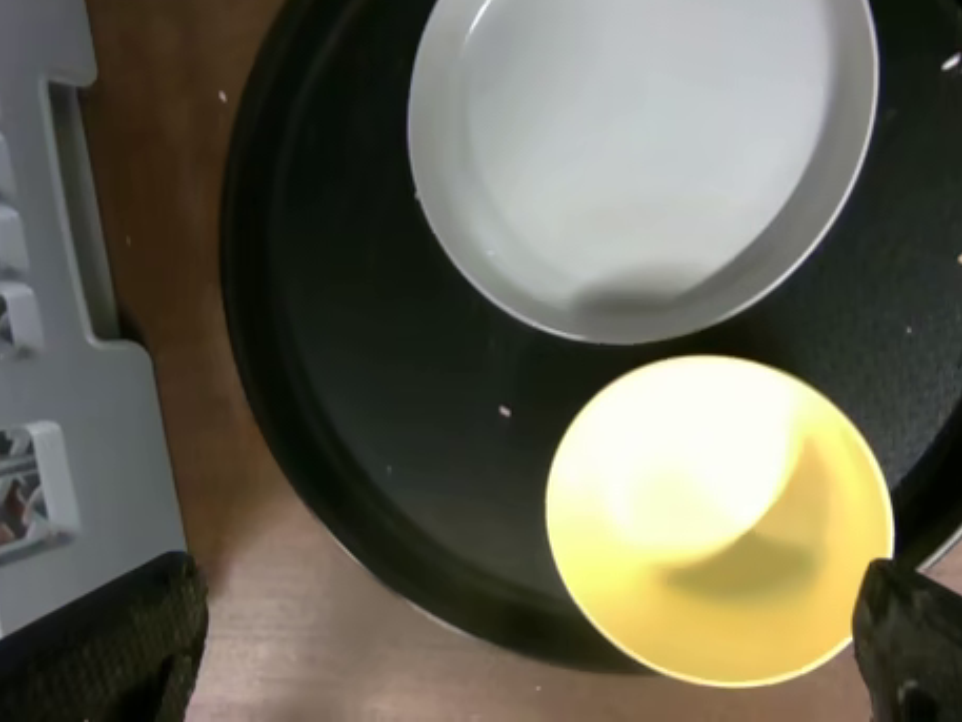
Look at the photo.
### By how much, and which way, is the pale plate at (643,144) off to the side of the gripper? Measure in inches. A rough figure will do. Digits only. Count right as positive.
2

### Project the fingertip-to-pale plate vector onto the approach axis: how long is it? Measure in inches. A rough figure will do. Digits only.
9

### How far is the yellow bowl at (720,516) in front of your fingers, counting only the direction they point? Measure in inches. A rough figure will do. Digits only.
6

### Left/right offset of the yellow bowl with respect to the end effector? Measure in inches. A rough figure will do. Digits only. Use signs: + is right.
3

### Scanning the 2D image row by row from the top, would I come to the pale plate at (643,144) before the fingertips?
yes

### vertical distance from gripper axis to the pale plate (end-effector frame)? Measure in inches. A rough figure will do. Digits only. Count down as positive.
-1

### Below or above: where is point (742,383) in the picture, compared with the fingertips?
above

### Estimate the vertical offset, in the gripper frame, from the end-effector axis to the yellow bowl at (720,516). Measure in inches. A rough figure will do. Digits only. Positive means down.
4

